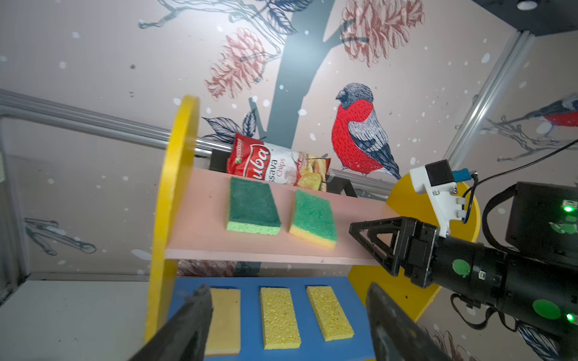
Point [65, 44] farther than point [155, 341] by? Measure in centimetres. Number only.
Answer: 32.7
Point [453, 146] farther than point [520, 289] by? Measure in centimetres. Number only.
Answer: 53.2
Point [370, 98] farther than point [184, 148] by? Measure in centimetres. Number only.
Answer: 39.2
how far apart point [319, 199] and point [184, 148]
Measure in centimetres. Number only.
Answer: 24.8
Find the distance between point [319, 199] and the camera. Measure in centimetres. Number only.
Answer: 38.2
